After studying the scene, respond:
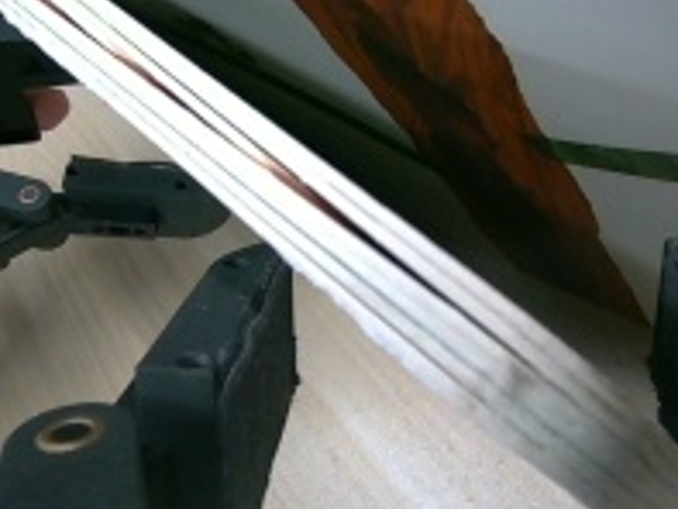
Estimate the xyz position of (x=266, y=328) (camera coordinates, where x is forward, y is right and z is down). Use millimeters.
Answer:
(84, -8, 8)

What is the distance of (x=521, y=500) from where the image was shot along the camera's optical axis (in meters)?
0.172

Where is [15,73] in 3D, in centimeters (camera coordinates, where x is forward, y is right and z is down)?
(22.8, -9.4, -5.3)

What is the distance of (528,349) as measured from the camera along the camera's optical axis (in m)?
0.090

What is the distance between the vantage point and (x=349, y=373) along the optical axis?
21.3cm

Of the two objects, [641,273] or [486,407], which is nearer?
[486,407]

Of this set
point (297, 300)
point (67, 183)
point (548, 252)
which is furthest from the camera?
point (297, 300)

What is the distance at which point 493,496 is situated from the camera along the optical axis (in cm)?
17.6

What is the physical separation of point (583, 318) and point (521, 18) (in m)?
0.106

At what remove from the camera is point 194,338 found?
77mm

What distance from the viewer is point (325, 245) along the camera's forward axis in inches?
3.84

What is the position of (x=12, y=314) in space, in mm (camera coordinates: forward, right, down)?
(319, -132, 25)

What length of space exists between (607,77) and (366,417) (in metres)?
0.136

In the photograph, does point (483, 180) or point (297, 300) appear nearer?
point (483, 180)

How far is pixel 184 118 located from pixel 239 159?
0.043ft

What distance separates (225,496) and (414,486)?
12.4cm

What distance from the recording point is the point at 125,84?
125mm

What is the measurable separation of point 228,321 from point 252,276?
0.54 inches

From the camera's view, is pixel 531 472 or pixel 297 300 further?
pixel 297 300

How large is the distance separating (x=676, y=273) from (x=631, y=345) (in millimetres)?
90

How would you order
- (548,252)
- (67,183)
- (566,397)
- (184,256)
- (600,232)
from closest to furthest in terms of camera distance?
(566,397), (600,232), (548,252), (67,183), (184,256)

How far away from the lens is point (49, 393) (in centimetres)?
28.5

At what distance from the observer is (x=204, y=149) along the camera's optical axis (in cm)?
11.5
